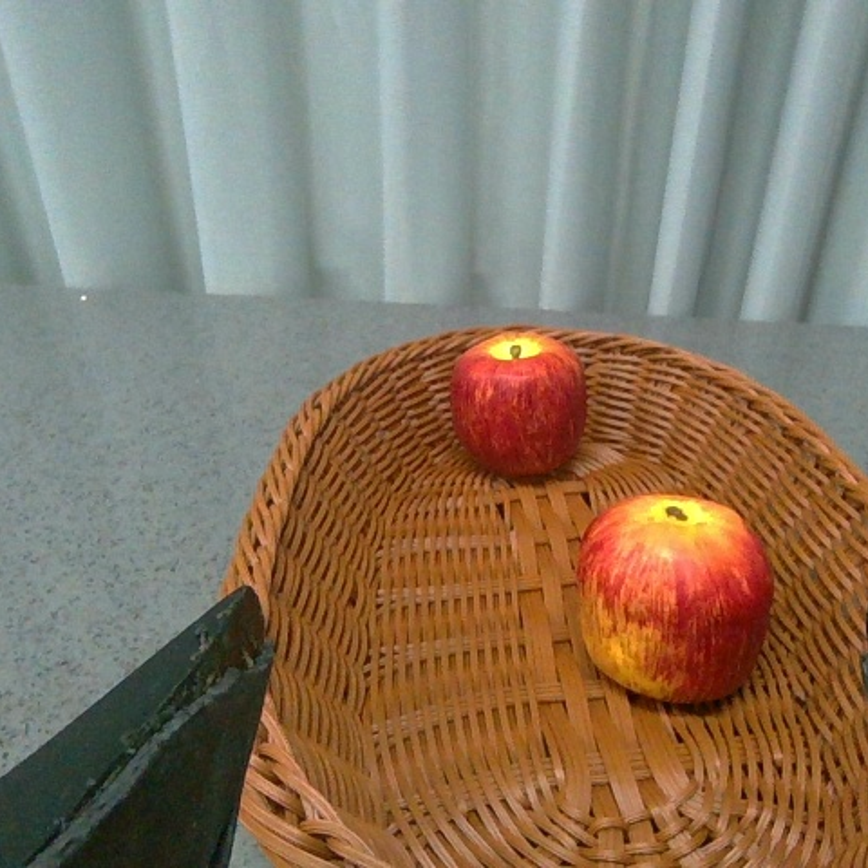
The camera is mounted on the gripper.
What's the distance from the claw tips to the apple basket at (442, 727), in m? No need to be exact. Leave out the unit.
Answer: 0.16
